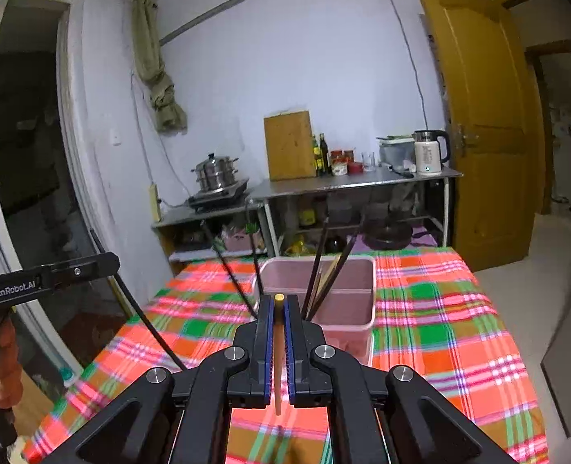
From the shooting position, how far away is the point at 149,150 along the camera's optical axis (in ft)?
4.577

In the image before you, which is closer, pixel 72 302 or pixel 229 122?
pixel 229 122

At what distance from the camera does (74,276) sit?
0.421 ft

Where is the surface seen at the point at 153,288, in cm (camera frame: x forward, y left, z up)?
(140.5, 82.8, -35.0)

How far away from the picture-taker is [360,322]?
286 millimetres

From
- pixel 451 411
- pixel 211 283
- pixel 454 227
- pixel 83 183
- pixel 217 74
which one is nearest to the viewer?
pixel 451 411

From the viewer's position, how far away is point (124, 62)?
1088 mm

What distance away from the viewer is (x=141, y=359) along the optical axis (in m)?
0.361

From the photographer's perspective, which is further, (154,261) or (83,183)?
(154,261)

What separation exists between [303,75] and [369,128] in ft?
1.824

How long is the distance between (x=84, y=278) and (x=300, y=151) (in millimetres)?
1539

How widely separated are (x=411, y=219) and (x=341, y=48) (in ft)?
3.978

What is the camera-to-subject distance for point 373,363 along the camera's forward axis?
0.983ft

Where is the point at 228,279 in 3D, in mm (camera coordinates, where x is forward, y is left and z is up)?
(608, 142, -119)

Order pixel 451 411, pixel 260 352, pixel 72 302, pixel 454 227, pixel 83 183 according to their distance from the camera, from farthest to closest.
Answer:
1. pixel 72 302
2. pixel 454 227
3. pixel 83 183
4. pixel 260 352
5. pixel 451 411

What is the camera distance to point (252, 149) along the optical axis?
5.439ft

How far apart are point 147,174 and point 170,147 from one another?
1.340 feet

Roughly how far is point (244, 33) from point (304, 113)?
2.480 feet

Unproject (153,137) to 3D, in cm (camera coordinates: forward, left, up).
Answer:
(142.4, 87.2, 63.7)

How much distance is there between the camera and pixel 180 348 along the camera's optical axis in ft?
1.264

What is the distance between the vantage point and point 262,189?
4.731 ft

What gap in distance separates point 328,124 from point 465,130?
34.51 inches

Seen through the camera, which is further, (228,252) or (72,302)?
(72,302)
